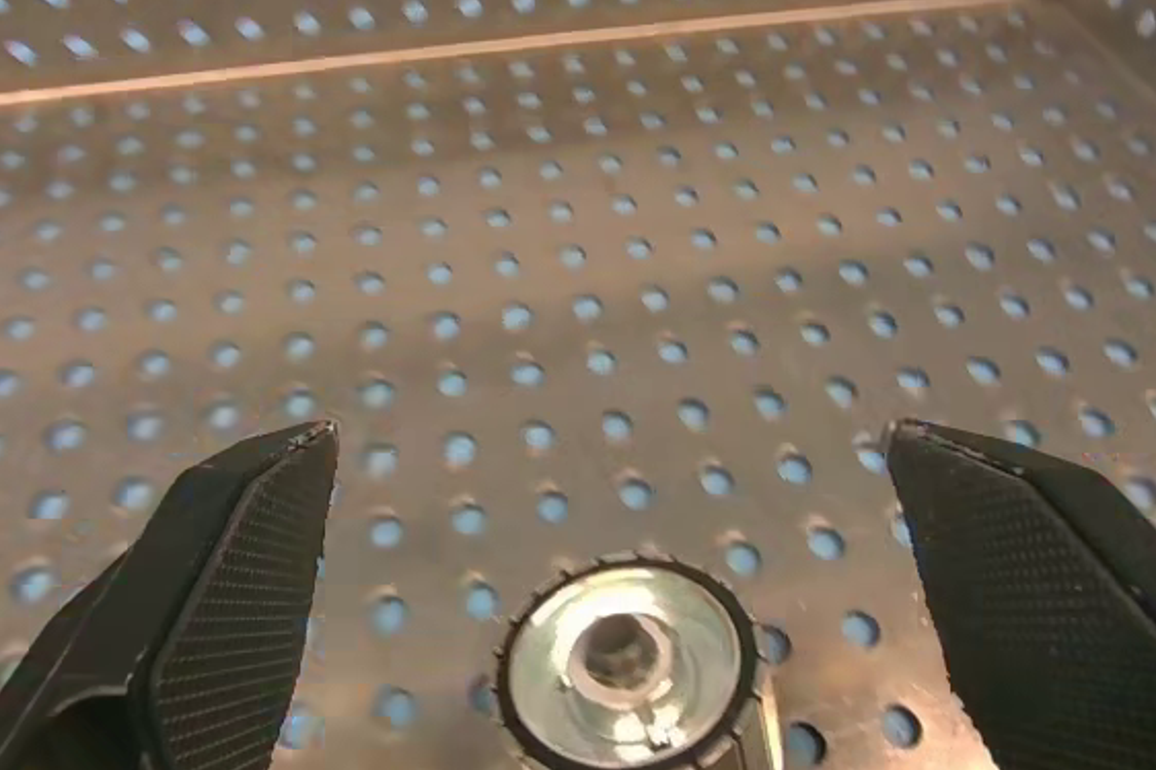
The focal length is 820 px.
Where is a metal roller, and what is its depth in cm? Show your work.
Position in the image: (634, 692)
Opposite edges: (498, 700), (772, 700)
Size in pixels = 772 - 498 = 274 px
Physical size ~ 3.8 cm
Depth = focal length * physical size / size in pixels = 820 * 3.8 / 274 = 11.4 cm
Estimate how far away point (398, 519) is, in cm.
16.1
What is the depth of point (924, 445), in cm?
9.5
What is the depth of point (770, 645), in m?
0.14
